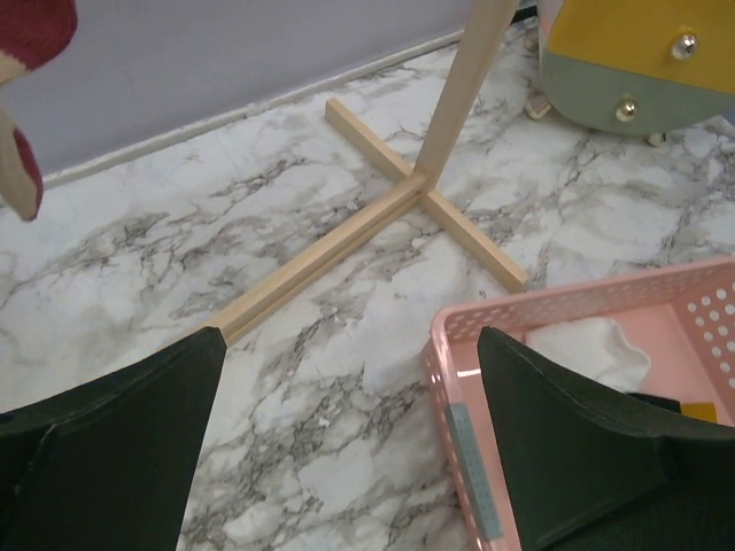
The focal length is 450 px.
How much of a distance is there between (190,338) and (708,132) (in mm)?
687

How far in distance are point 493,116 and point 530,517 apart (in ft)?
1.638

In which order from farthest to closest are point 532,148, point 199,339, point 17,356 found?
1. point 532,148
2. point 17,356
3. point 199,339

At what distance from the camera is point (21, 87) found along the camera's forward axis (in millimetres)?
334

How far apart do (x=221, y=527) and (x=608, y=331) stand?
1.195 ft

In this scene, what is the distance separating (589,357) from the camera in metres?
0.399

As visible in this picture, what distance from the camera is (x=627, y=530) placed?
6.8 centimetres

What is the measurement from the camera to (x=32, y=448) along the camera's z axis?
0.065 metres

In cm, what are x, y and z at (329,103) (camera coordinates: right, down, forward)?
(-4.4, -18.4, 46.5)

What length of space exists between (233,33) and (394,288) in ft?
0.889

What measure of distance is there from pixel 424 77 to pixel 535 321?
324 mm

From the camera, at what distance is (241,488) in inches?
12.75

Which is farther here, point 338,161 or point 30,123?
point 338,161

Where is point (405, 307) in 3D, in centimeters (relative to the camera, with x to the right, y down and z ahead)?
(3.1, 2.3, 40.4)

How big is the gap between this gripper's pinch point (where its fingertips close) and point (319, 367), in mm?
229

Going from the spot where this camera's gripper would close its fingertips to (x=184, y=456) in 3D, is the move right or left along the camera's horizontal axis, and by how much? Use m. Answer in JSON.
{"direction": "left", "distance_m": 0.043}

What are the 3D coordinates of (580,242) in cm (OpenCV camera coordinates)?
(21.7, -4.0, 46.4)

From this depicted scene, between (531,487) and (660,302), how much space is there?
41.7 centimetres

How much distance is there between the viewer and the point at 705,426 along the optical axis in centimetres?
7.1

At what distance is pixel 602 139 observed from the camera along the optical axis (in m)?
0.535

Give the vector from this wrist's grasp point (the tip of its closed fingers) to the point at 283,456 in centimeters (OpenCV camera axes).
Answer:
(-6.0, 11.3, 18.8)

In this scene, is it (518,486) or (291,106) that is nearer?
(518,486)

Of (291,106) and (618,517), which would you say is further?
(291,106)

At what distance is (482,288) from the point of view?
42.4 cm

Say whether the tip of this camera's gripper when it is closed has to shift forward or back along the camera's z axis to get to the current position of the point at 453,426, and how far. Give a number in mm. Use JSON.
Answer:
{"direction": "forward", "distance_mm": 136}

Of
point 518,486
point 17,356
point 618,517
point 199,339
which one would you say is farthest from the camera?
point 17,356

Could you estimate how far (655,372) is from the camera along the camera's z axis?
1.350ft
